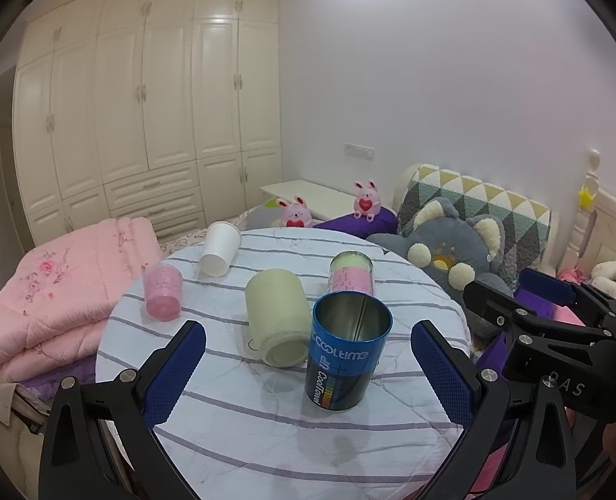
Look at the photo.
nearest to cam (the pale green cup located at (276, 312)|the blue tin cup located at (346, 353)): the blue tin cup
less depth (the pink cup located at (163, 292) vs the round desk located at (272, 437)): the round desk
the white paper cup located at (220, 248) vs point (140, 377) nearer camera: point (140, 377)
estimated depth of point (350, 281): 30.2 centimetres
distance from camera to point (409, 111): 105.7 centimetres
